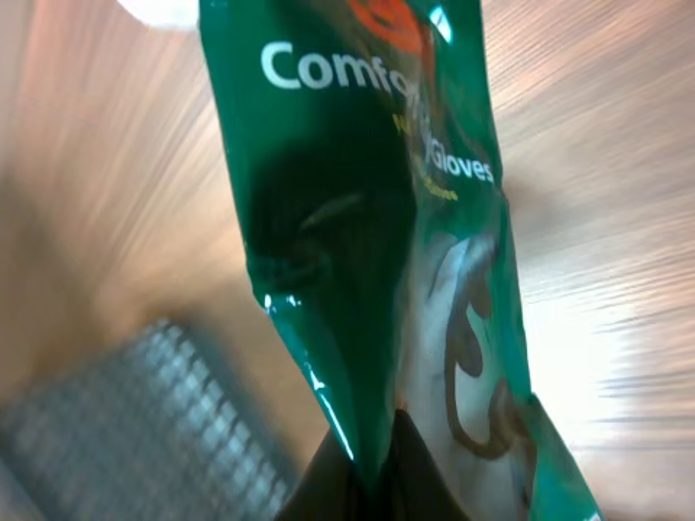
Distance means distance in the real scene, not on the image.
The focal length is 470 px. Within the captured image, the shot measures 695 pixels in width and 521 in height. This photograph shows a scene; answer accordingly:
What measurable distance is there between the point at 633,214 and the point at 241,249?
1.249 feet

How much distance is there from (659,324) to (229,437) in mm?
558

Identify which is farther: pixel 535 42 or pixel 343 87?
pixel 535 42

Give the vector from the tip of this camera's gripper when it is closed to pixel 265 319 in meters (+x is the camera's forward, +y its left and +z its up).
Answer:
(0.461, 0.100, -0.034)

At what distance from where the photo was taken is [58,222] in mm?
790

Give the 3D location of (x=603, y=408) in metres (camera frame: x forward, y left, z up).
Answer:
(0.341, -0.192, -0.112)

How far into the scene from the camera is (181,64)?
1.450ft

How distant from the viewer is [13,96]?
0.677 metres

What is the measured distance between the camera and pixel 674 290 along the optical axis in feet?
0.901

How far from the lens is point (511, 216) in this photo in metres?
0.317

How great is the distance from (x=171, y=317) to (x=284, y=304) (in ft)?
2.196

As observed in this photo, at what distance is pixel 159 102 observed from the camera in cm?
48.7

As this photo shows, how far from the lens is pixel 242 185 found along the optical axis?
93 millimetres

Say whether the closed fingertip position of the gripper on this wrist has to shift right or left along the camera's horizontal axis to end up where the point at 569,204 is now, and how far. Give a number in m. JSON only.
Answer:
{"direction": "right", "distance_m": 0.136}

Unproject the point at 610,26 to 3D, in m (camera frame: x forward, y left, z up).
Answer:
(0.236, -0.138, 0.123)

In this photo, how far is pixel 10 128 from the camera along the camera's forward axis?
0.733 m

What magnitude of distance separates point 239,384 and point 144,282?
0.678 feet

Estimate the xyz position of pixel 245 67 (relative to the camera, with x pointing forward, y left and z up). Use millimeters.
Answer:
(93, 20, 38)

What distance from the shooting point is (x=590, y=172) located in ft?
0.900

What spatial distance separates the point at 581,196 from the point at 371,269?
0.783 feet

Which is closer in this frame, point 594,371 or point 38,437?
point 594,371

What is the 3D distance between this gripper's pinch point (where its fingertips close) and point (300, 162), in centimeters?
5.6

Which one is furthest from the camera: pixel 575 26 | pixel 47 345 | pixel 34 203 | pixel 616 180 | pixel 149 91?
pixel 47 345

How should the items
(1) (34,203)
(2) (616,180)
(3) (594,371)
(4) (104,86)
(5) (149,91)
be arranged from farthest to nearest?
1. (1) (34,203)
2. (4) (104,86)
3. (5) (149,91)
4. (3) (594,371)
5. (2) (616,180)

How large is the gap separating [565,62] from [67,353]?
102.6 cm

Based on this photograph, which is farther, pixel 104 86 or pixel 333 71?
pixel 104 86

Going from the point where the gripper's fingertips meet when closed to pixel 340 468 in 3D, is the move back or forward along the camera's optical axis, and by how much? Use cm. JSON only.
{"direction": "back", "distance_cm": 2.7}
